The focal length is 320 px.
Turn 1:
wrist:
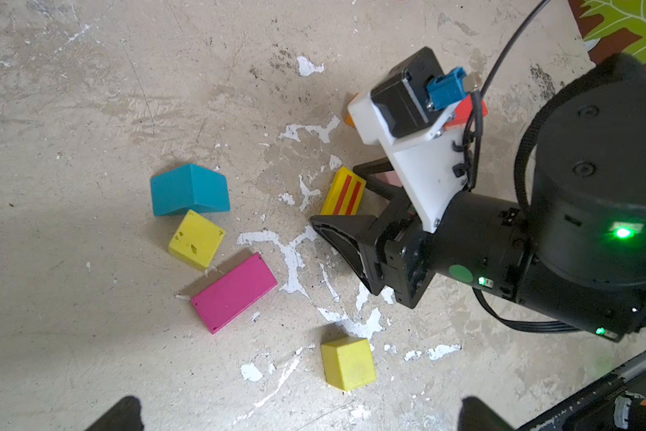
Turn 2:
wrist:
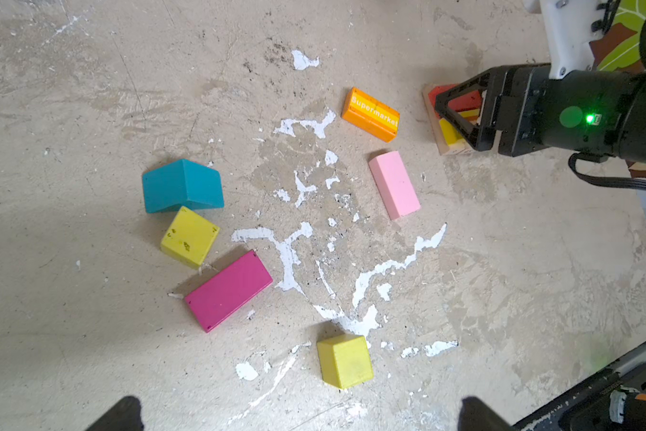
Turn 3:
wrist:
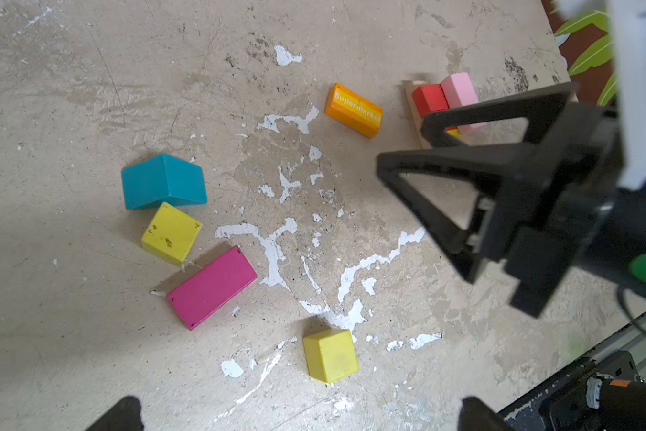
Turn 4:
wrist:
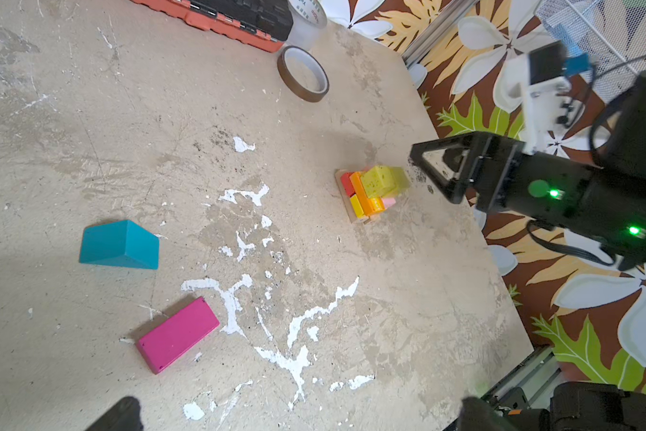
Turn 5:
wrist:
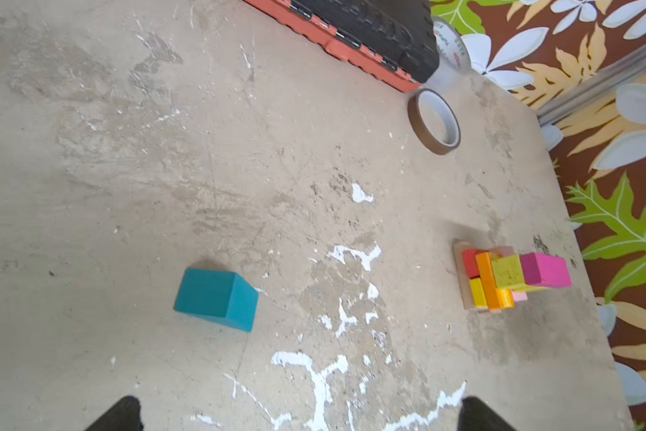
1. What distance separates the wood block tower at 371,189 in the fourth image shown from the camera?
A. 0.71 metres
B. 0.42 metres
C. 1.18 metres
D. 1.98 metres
B. 0.42 metres
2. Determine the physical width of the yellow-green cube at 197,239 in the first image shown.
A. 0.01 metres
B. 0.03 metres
B. 0.03 metres
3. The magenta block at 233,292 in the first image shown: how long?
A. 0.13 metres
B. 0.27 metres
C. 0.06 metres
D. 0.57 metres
C. 0.06 metres
